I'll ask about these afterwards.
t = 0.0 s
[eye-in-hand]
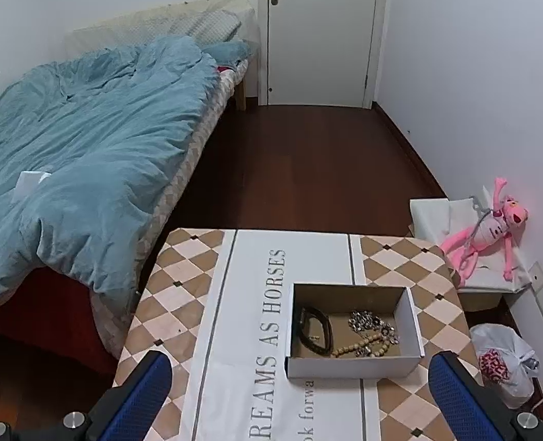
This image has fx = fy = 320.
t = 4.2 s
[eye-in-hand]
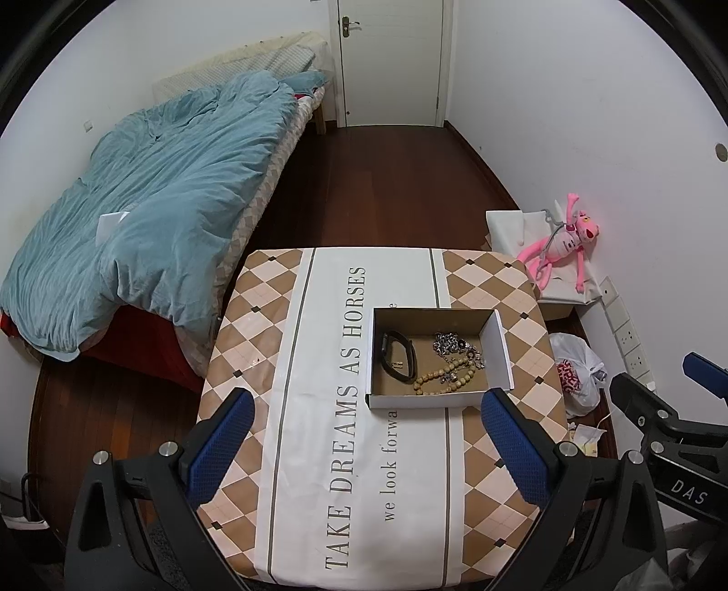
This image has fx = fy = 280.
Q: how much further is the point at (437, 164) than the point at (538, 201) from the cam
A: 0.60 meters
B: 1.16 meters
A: A: 0.60 meters
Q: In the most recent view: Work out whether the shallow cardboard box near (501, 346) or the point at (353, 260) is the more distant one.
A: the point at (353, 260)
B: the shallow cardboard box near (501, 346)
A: A: the point at (353, 260)
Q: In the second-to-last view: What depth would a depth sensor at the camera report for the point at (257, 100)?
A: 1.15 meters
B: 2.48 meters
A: B: 2.48 meters
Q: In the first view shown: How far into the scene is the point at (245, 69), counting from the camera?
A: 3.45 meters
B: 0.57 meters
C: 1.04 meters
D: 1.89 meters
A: D: 1.89 meters
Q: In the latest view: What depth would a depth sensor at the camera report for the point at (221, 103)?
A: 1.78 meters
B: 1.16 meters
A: B: 1.16 meters
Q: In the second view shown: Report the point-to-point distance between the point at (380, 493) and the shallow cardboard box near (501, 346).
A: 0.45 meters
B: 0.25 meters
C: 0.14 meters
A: B: 0.25 meters
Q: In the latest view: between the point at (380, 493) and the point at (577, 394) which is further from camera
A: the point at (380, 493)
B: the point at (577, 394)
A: B: the point at (577, 394)
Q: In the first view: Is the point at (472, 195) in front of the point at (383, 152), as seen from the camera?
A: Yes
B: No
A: A: Yes
